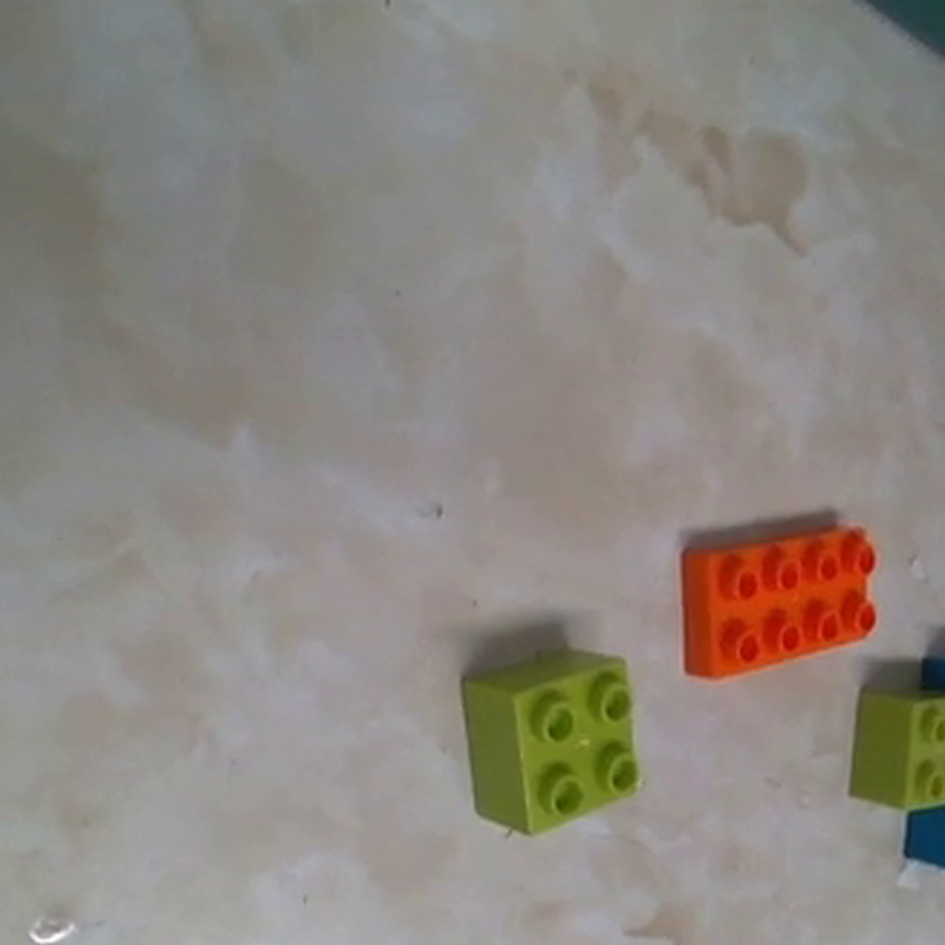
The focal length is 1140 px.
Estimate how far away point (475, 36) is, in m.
0.231
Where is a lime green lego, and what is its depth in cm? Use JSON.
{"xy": [553, 715], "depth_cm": 23.7}
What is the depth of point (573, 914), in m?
0.274
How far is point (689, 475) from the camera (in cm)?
28.2
